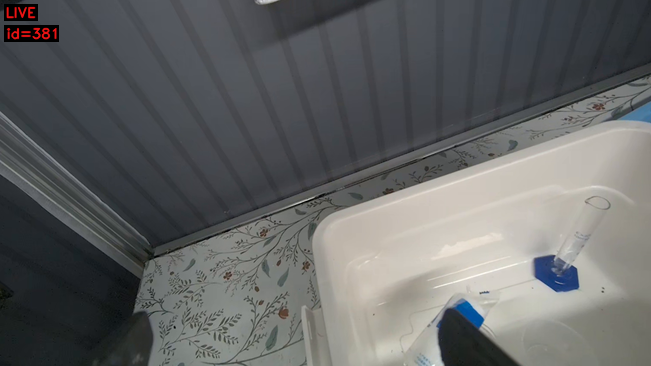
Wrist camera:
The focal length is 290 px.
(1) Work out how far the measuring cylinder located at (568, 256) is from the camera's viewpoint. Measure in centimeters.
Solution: Approx. 31.5 centimeters
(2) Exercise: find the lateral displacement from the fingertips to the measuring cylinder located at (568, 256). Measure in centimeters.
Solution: 30.2 centimeters to the right
